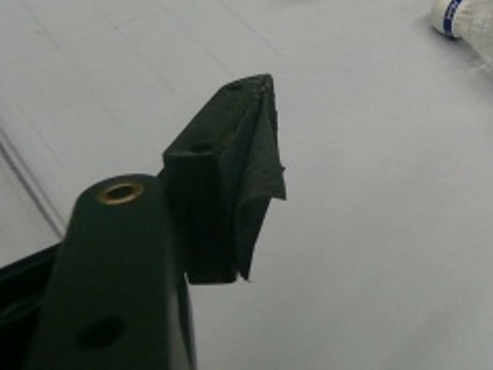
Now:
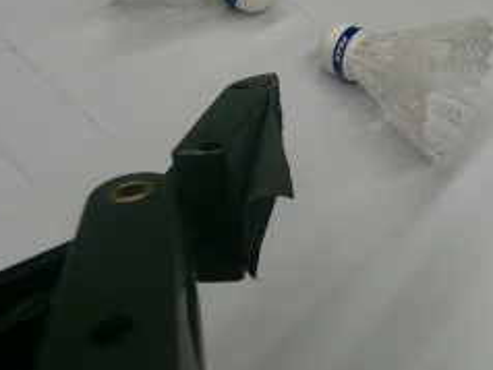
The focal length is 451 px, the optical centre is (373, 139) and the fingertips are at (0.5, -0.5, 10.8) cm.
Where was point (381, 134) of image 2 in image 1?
[477, 77]
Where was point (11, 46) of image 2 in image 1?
out of view
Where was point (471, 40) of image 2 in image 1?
out of view
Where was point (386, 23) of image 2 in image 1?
out of view
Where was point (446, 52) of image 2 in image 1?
out of view
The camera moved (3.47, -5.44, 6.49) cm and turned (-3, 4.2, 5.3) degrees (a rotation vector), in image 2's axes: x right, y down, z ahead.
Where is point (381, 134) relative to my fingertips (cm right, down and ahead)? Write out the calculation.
Same point in image 1: (477, 77)
Lens distortion: small
Without the rotation = (477, 77) rotated by (3, -4.2, -5.3) degrees = (436, 46)
Parallax in y = 46 - 134 = -88 px
Pixels from centre = 46 - 139 = -93 px
Depth = (focal length * move down - pixels from centre * move ahead) / parallax = (451 * (-5.44) - (-93) * 6.49) / (-88) = (-2453.44 - (-603.57)) / (-88) = -1849.87 / (-88) = 21.0 cm
Right of the camera = (x - centre x) * depth / focal length = (381 - 373) * 21.0 / 451 = 0.4 cm
Down from the camera = (y - centre y) * depth / focal length = (134 - 139) * 21.0 / 451 = -0.2 cm
Offset = (right, down, depth) - fingertips = (0.4, -0.2, 21.0) - (0.5, -0.5, 10.8) = (-0.1, 0.3, 10.2) cm
If I closed now, would that point be between the fingertips? no
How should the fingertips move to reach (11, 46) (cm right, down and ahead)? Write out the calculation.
Same point in image 1: out of view, so can't triangulate
Estimated depth ≈ 20.7 cm
Right of the camera ≈ -16.8 cm
Down from the camera ≈ -4.3 cm
Offset = (right, down, depth) - fingertips = (-16.8, -4.3, 20.7) - (0.5, -0.5, 10.8) = (-17.3, -3.8, 9.9) cm
If I closed now, would that point be between the fingertips? no
